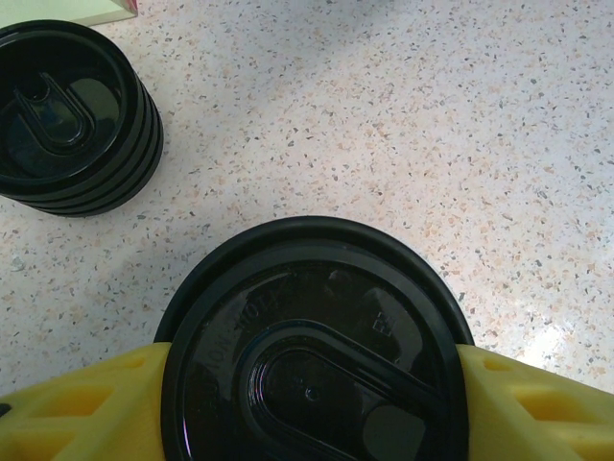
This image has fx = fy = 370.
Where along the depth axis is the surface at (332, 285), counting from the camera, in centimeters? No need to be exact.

Approx. 9 cm.

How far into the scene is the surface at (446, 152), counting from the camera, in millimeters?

Approx. 223 mm.

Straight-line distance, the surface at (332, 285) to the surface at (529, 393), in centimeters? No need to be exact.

Approx. 4 cm.

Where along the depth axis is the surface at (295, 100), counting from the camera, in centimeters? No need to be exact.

Approx. 23 cm.

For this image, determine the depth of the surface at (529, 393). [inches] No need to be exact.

Approx. 3 in.

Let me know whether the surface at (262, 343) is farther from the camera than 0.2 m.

No.

